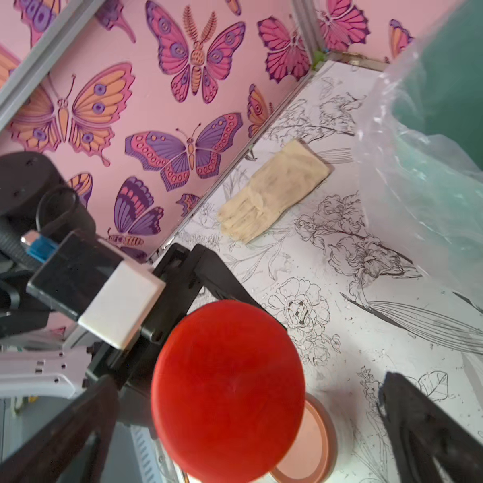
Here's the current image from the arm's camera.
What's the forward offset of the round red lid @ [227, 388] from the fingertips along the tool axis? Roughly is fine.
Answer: 1 cm
